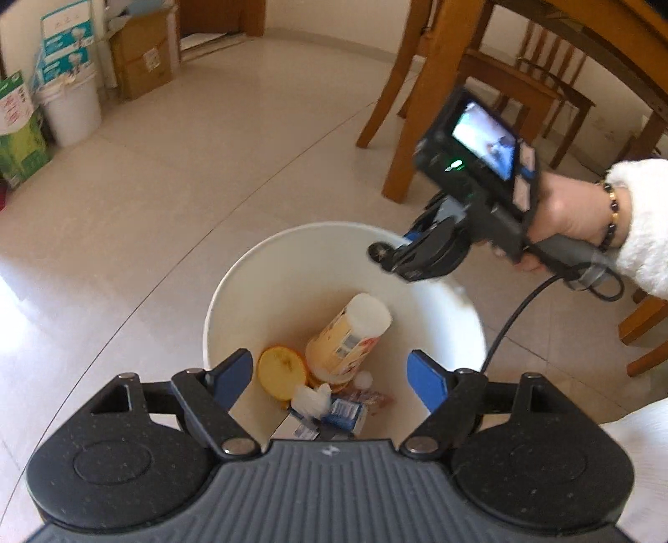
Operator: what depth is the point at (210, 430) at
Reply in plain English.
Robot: Looks like 6.6 centimeters.
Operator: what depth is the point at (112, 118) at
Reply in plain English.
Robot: Looks like 82.3 centimeters.
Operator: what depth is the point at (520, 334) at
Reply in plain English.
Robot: Looks like 58.6 centimeters.
